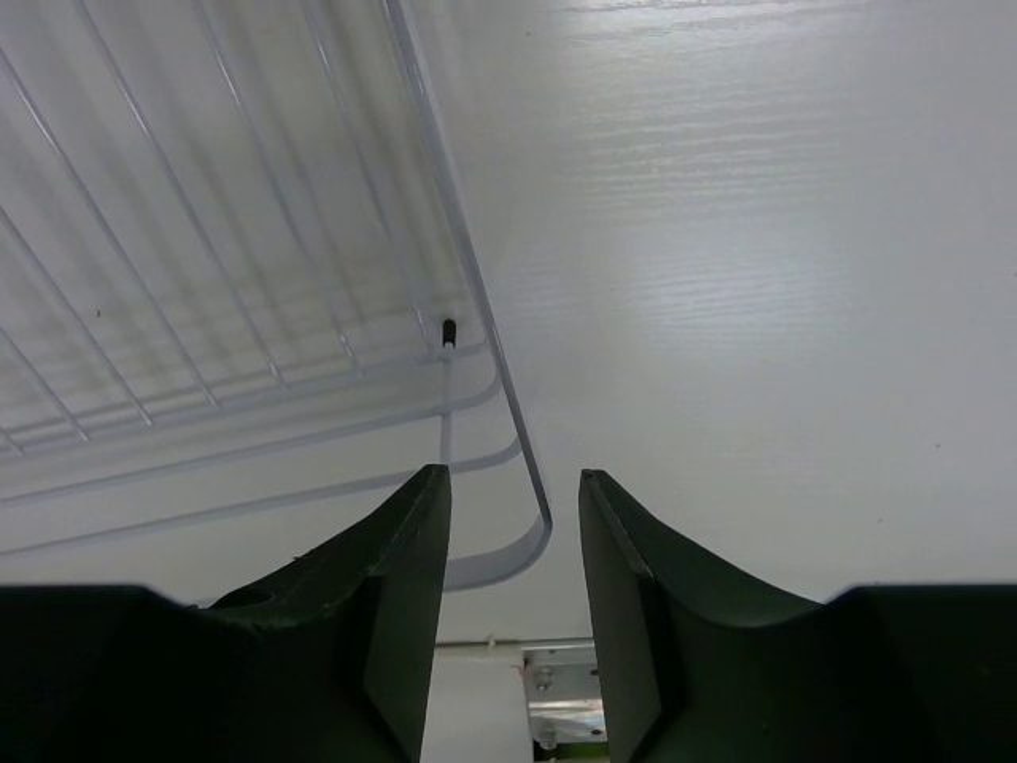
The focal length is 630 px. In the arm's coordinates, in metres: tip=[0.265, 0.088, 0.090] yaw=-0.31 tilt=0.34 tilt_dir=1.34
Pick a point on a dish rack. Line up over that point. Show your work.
Dish rack: at (270, 278)
Going straight down, the gripper lands at: (518, 306)
Error right in the image ~ -0.095 m
Error up in the image ~ 0.012 m
Image right, in the arm's axes = (cos(yaw), sin(yaw)) = (cos(-0.31), sin(-0.31)) = (0.952, -0.305)
Image up, in the arm's axes = (-sin(yaw), cos(yaw)) = (0.305, 0.952)
Move = error right * image right + error up * image up = -0.095 * (0.952, -0.305) + 0.012 * (0.305, 0.952) = (-0.087, 0.040) m
Target = tip + move = (0.265, 0.088) + (-0.087, 0.040) = (0.178, 0.128) m
Distance to move = sqrt((-0.087)**2 + 0.040**2) = 0.096 m
Lined up already (within 0.02 m)? 0.096 >= 0.02, so no
